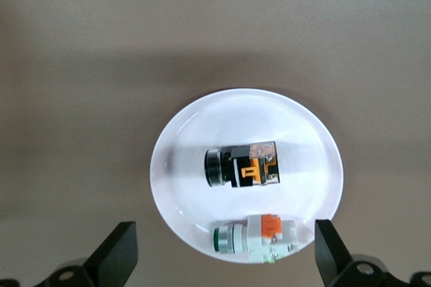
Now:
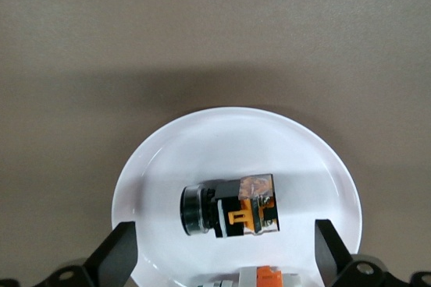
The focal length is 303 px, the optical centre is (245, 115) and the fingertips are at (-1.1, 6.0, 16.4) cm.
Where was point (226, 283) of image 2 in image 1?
[237, 226]
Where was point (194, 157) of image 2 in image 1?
[214, 127]
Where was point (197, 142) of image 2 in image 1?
[217, 115]
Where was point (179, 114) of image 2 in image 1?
[202, 94]
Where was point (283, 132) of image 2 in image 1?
[284, 109]
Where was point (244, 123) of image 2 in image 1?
[254, 101]
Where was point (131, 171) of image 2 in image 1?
[164, 138]
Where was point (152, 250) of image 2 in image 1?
[179, 201]
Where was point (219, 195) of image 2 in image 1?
[234, 155]
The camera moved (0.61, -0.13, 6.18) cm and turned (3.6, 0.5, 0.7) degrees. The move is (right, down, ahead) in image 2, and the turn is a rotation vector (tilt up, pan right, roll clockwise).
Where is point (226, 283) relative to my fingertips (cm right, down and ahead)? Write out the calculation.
Same point in image 1: (237, 226)
Lens distortion: small
Without the rotation = (237, 226) rotated by (-3.6, -0.5, -0.7) degrees = (236, 248)
Shift in y = 248 - 283 = -35 px
Pixels from centre = 248 - 115 = 133 px
Depth = (focal length · move down - pixels from centre · move ahead) / shift = (303 · (-0.13) - 133 · 6.18) / (-35) = (-39.39 - 821.94) / (-35) = -861.33 / (-35) = 24.6 cm
Right of the camera ≈ -1.6 cm
Down from the camera ≈ 13.8 cm
Offset = (right, down, depth) - fingertips = (-1.6, 13.8, 24.6) - (-1.1, 6.0, 16.4) = (-0.5, 7.8, 8.2) cm
Between the fingers? no
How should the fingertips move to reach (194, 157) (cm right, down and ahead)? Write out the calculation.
Same point in image 1: (214, 127)
Lens distortion: small, but the shift is too small to rely on once the turn is undone
Depth by eye ≈ 22.6 cm
Right of the camera = (x - centre x) · depth / focal length = (194 - 245) · 22.6 / 303 = -3.8 cm
Down from the camera = (y - centre y) · depth / focal length = (157 - 115) · 22.6 / 303 = 3.1 cm
Offset = (right, down, depth) - fingertips = (-3.8, 3.1, 22.6) - (-1.1, 6.0, 16.4) = (-2.7, -2.9, 6.2) cm
Between the fingers? no
